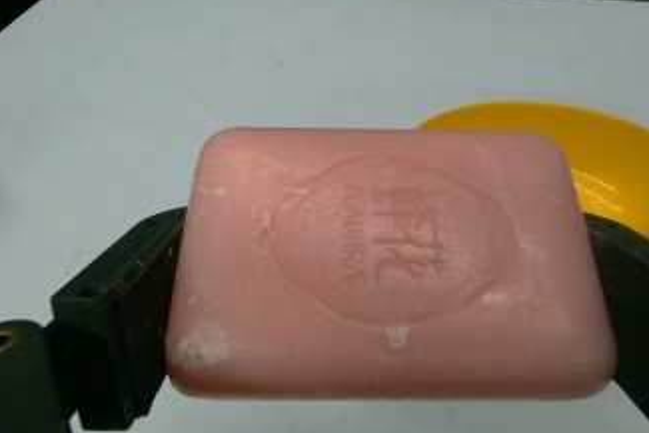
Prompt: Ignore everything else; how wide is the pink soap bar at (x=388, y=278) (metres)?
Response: Approx. 0.049 metres

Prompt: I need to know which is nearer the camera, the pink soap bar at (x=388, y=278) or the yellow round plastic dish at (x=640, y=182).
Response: The pink soap bar

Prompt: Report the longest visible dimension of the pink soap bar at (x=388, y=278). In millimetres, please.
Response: Approx. 74 millimetres

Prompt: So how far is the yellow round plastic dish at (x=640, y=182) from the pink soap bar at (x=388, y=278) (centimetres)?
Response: Approx. 18.7 centimetres

